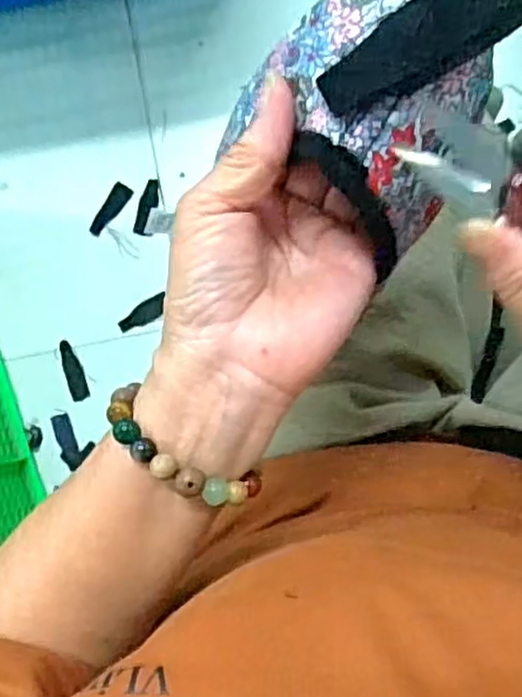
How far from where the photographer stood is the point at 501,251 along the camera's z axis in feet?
0.819

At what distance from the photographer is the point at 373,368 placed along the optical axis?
0.448 metres

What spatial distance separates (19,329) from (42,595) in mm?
736

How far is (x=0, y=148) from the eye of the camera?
1.043m

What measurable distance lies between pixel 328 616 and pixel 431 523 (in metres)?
0.081

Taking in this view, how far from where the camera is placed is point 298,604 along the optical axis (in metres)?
0.223

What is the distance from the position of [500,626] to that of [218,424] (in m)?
0.117

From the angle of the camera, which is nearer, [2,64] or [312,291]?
[312,291]

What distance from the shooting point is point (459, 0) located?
0.807 feet

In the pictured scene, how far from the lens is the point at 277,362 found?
10.13 inches

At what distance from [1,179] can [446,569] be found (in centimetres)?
87.1

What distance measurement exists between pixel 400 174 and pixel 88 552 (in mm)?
185

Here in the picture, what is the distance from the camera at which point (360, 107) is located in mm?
246

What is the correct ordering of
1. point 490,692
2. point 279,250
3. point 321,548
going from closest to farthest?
1. point 490,692
2. point 321,548
3. point 279,250

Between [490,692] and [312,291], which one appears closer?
[490,692]

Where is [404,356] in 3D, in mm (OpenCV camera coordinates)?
(90, 6, 454)

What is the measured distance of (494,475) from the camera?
0.387 meters

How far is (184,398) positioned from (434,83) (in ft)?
0.454

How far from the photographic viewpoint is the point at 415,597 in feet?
0.753

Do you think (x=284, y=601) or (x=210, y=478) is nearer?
(x=284, y=601)

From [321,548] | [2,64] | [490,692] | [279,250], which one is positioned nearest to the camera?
[490,692]

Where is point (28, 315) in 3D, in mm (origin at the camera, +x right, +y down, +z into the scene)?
(-307, -41, 985)

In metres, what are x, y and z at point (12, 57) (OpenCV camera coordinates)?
(-0.326, -0.380, 1.011)
